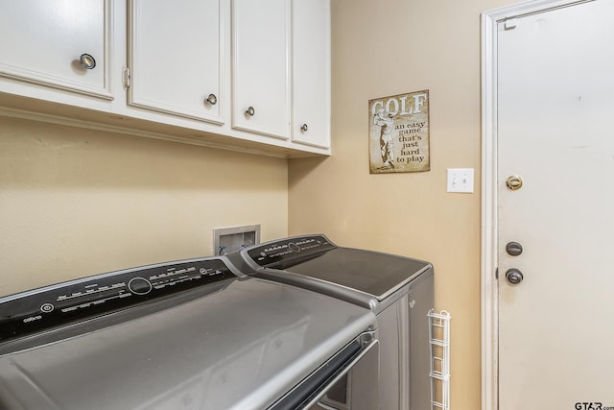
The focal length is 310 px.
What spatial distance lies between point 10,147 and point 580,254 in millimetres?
2050

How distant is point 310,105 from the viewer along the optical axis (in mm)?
1619

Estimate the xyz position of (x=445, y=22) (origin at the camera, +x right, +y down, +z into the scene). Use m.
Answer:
(0.66, -0.87, 1.46)

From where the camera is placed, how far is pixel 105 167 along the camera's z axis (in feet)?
3.76

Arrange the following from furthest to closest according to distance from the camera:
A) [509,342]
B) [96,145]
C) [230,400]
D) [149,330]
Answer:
[509,342]
[96,145]
[149,330]
[230,400]

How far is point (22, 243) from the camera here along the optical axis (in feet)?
3.17

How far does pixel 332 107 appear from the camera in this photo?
1789 millimetres

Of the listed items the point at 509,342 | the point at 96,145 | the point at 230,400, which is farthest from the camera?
the point at 509,342

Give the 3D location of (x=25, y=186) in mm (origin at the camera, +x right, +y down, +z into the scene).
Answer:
(-887, -57, 968)

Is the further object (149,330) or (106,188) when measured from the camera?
(106,188)

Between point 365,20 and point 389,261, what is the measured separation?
1.29 m

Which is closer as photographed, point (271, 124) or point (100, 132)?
point (100, 132)

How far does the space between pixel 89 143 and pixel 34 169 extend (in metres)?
0.19

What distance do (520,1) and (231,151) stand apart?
145 centimetres

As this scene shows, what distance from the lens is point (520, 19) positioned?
130 centimetres

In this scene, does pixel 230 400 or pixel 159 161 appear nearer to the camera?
pixel 230 400

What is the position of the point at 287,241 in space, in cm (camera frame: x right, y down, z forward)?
(-10, 19, 157)

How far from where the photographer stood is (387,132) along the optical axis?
162cm

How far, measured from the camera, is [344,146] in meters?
1.77

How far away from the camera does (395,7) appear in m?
1.59

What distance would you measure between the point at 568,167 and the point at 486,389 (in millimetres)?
1017

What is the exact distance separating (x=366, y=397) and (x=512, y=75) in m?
1.39

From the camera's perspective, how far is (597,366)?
1.20 m
